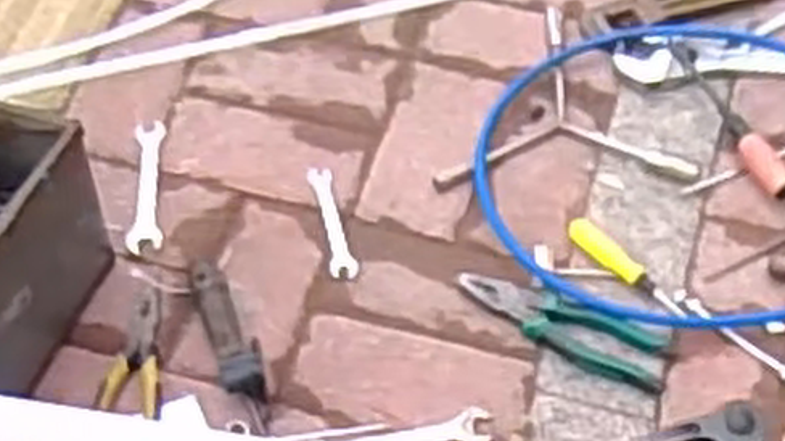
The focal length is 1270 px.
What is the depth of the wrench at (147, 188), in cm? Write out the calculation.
Edges: (146, 123), (142, 256)
Actual size across the line of sight ≈ 12.0 cm
Size in the image = √((146 - 142)² + (256 - 123)²) = 133 px
Depth = focal length × actual size / size in the image = 1270 × 12.0 / 133 = 114.6 cm
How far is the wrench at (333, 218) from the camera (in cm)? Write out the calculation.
Edges: (320, 168), (348, 282)
Actual size across the line of sight ≈ 10.4 cm
Size in the image = √((348 - 320)² + (282 - 168)²) = 117 px
Depth = focal length × actual size / size in the image = 1270 × 10.4 / 117 = 112.9 cm
